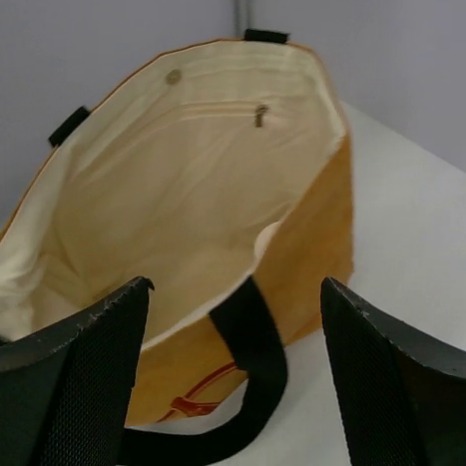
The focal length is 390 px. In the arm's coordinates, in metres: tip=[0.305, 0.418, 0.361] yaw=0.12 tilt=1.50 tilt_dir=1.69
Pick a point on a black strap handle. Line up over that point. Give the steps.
Black strap handle: pixel (246, 331)
Going straight down, the gripper lands at: (239, 368)
Gap right in the image ≈ 0.005 m
Gap up in the image ≈ 0.015 m
Image right, in the arm's axes = (cos(yaw), sin(yaw)) = (cos(0.12), sin(0.12)) = (0.993, 0.120)
Image up, in the arm's axes = (-sin(yaw), cos(yaw)) = (-0.120, 0.993)
Move = gap right · image right + gap up · image up = 0.005 · (0.993, 0.120) + 0.015 · (-0.120, 0.993) = (0.003, 0.015) m
Goal = tip + move = (0.305, 0.418) + (0.003, 0.015) = (0.308, 0.433) m
Length of the move = √(0.003² + 0.015²) = 0.015 m
Lined up already (within 0.02 m)? 0.015 < 0.02, so yes
